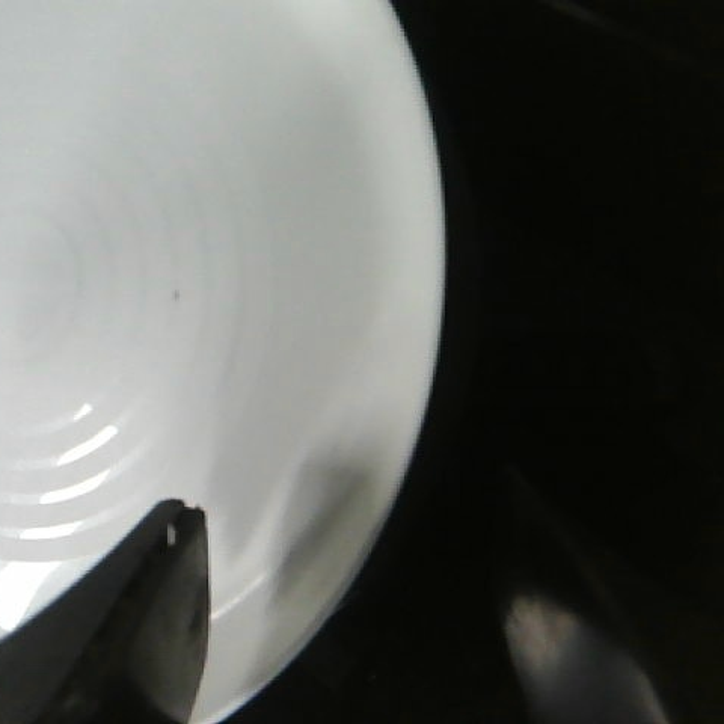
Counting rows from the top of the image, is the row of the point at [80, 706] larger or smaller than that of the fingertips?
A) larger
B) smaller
A
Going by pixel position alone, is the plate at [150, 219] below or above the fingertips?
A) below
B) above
B
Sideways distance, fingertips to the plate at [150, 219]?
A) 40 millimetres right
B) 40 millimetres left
B
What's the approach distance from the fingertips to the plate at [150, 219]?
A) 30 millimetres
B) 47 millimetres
B
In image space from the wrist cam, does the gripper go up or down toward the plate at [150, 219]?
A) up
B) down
A
